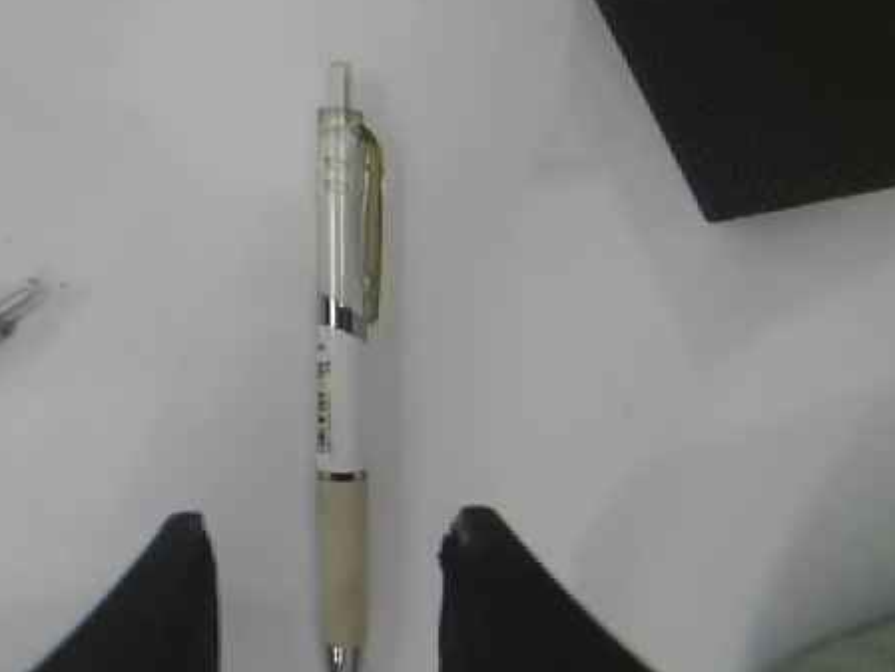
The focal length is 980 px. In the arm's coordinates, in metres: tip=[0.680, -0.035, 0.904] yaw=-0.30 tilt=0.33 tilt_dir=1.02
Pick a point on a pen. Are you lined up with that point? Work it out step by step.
Pen: pixel (351, 156)
Where the gripper would land: (276, 391)
Gap right in the image ≈ 0.019 m
Gap up in the image ≈ 0.055 m
Image right, in the arm's axes = (cos(yaw), sin(yaw)) = (cos(-0.30), sin(-0.30)) = (0.955, -0.296)
Image up, in the arm's axes = (-sin(yaw), cos(yaw)) = (0.296, 0.955)
Move = gap right · image right + gap up · image up = 0.019 · (0.955, -0.296) + 0.055 · (0.296, 0.955) = (0.034, 0.047) m
New position = tip + move = (0.680, -0.035) + (0.034, 0.047) = (0.714, 0.012) m
Length of the move = √(0.034² + 0.047²) = 0.058 m
Lined up (within 0.02 m)? 0.058 ≥ 0.02, so no
